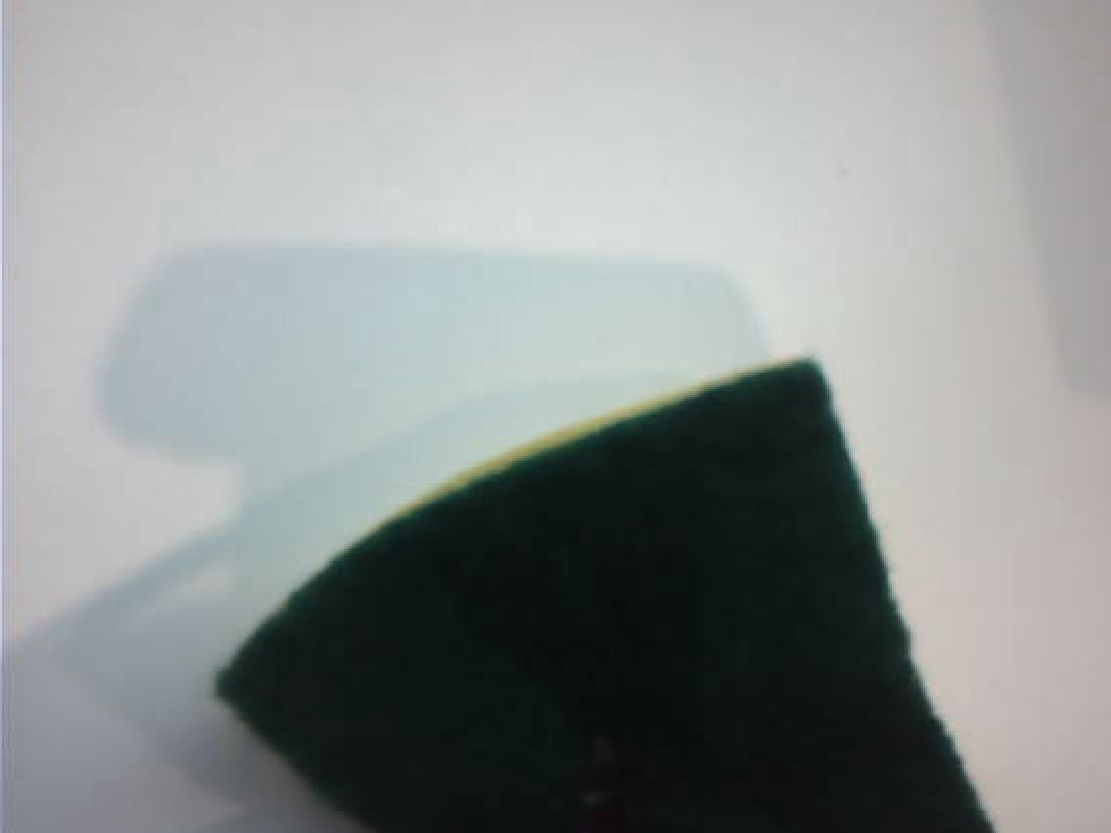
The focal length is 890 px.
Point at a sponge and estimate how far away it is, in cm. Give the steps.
Pixel: (658, 583)
Endpoints: (370, 827), (902, 625)
Size in the image = √((902 - 370)² + (827 - 625)²) = 569 px
True size ≈ 6.2 cm
Distance = focal length × true size / size in the image = 890 × 6.2 / 569 = 9.7 cm
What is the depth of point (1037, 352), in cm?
14.5
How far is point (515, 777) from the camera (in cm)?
8.8
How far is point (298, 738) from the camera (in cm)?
8.8
